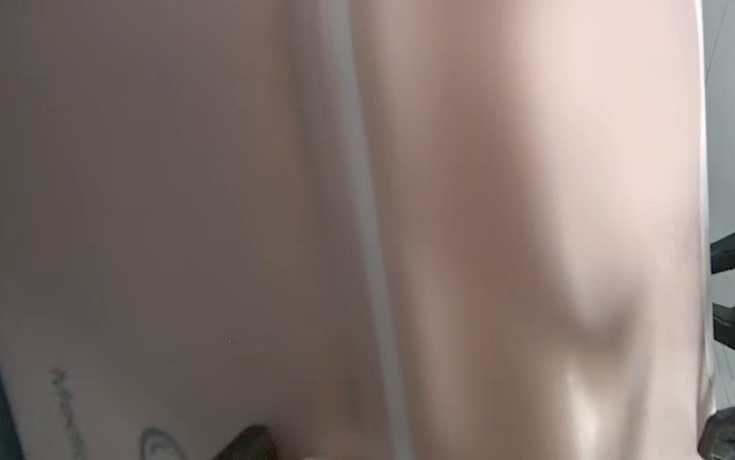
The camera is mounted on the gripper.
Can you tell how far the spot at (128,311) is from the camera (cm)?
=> 12.3 cm.
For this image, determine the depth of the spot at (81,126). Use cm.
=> 11.8 cm.
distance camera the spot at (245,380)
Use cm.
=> 10.8 cm.
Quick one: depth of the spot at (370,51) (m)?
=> 0.077 m.
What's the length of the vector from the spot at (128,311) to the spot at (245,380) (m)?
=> 0.029 m.
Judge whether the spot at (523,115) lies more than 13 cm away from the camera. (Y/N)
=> N.
